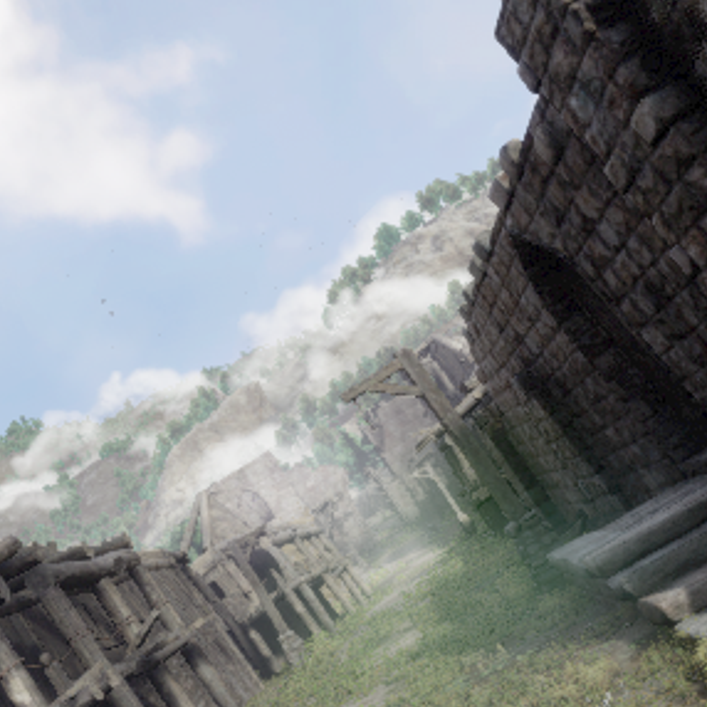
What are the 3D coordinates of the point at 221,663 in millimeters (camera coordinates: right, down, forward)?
(-4292, 9958, 24186)

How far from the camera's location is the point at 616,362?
1327 centimetres

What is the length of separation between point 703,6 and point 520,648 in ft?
26.1

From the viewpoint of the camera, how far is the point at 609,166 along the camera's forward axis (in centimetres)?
890

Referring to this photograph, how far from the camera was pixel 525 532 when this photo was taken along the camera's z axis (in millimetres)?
14106

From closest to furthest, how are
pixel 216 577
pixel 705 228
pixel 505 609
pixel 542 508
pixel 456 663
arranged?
pixel 705 228
pixel 456 663
pixel 505 609
pixel 542 508
pixel 216 577

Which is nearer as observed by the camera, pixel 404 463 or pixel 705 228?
pixel 705 228

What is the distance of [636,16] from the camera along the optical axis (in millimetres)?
7833

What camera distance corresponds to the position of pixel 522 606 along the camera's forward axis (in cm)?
1337

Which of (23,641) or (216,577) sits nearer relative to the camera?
(23,641)

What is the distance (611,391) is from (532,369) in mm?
2482

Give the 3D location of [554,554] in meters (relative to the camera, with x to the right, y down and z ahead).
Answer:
(2.78, 3.03, 12.32)

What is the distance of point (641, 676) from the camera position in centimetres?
782

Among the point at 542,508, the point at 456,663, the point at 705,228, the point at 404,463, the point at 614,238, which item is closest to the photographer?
the point at 705,228

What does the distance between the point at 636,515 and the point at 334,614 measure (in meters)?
34.5

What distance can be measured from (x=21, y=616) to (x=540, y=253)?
1225 cm

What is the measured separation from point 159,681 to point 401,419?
6605 cm

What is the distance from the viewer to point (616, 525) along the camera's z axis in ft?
40.4

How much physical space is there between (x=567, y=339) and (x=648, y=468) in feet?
8.23

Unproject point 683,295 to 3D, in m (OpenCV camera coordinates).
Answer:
(3.49, -0.57, 9.92)

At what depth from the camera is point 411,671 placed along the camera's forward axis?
1199 centimetres

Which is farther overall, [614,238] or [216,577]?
[216,577]

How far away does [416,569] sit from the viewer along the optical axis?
4398cm
